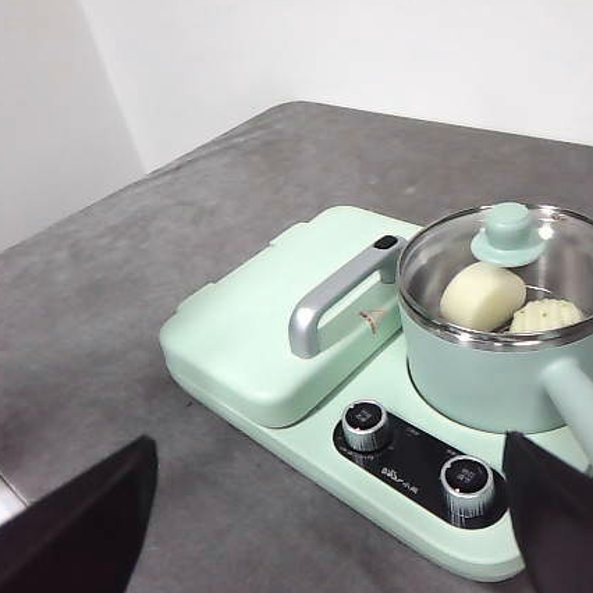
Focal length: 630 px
Q: Distance the end effector must still advance to come level with the steamer located at (504, 341)? I need it in cm. No need to be exact.
A: 25
Q: which way to nudge the arm for the steamer located at (504, 341), left or right
A: right
Q: Distance of the ridged bun located at (544, 315) from the gripper fingertips? I need it in cm. No need to be exact.
A: 34
